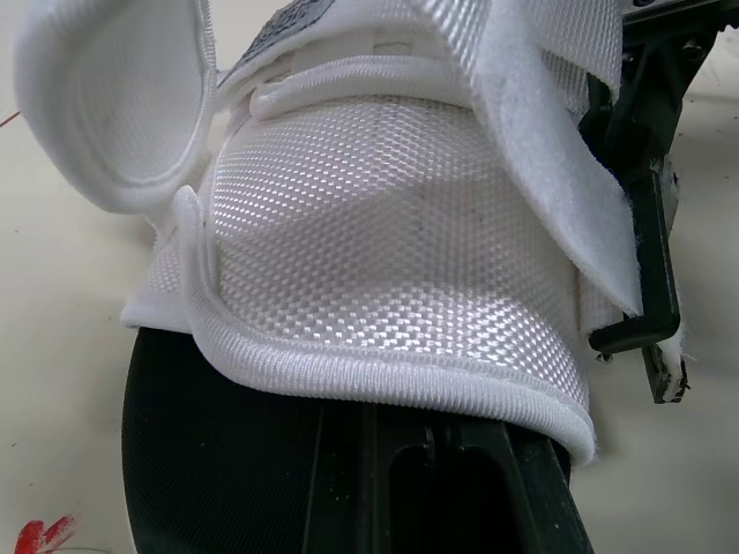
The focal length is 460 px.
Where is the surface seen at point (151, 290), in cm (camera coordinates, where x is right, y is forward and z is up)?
(-4.0, 8.3, -0.3)

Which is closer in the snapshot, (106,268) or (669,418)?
(669,418)

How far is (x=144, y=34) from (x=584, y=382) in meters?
0.094

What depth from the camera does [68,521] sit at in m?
0.092

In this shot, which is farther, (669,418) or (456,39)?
(669,418)

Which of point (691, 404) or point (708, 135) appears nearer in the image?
point (691, 404)

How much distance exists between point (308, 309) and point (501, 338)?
0.091ft

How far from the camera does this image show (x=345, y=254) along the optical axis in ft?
0.223

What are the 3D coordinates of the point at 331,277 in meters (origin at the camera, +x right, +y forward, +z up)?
(-0.006, 0.067, 0.000)

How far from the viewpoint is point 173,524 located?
0.266 feet

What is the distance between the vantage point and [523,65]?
2.58 inches

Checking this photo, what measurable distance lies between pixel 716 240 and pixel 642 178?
0.061 m

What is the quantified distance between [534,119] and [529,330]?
1.23 inches

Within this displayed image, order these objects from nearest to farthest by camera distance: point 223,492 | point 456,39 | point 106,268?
1. point 456,39
2. point 223,492
3. point 106,268

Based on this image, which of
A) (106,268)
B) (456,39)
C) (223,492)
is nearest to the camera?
(456,39)

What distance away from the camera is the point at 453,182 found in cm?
7.2

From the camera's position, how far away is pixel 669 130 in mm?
102

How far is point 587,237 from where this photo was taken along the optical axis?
0.235ft

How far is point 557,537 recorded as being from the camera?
5.1 cm

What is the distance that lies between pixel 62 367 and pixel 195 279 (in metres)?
0.067

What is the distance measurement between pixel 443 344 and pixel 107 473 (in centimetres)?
8.3

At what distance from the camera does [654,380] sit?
0.095 meters

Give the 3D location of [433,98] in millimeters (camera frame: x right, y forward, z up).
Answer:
(11, 77, 30)
